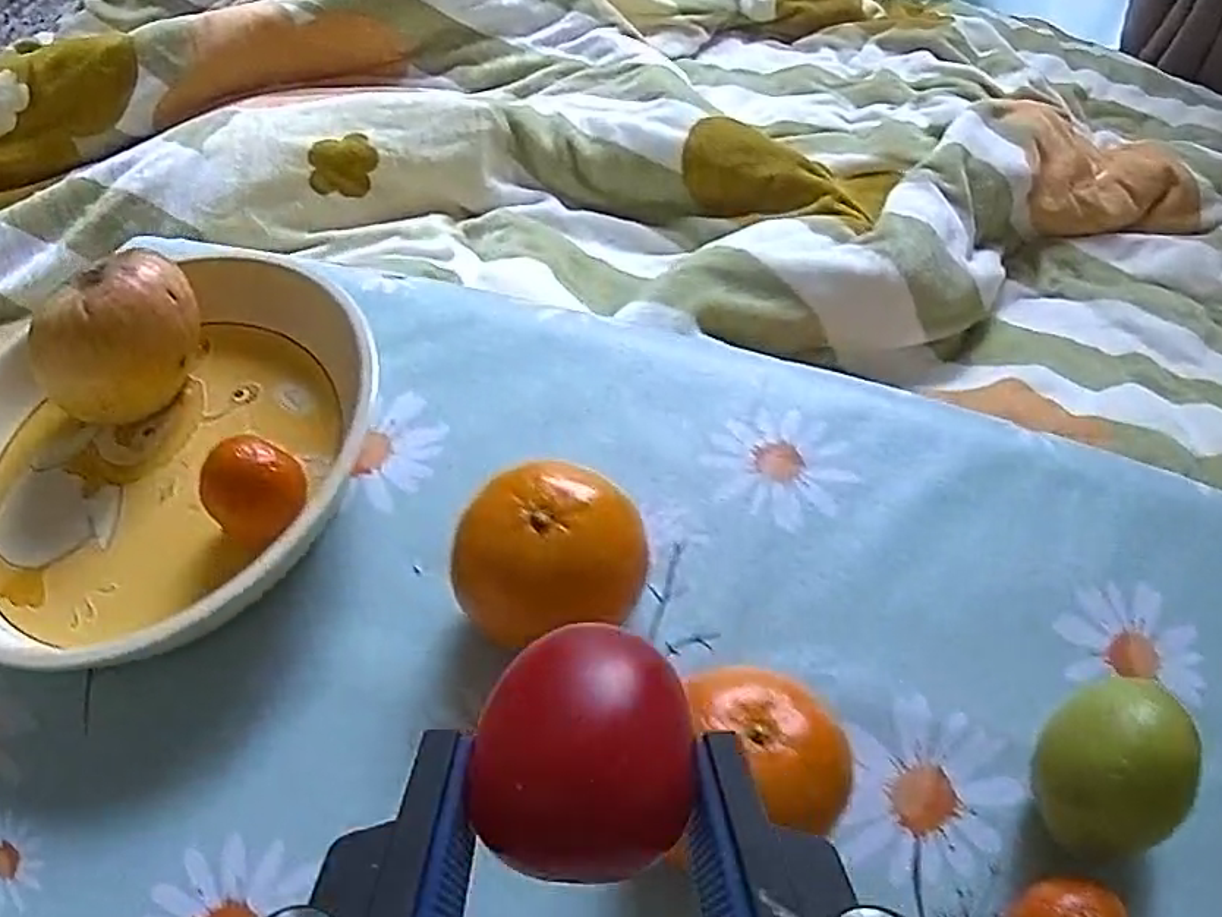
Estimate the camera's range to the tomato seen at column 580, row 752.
roughly 10.5 centimeters

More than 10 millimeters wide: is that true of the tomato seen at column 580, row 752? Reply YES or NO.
YES

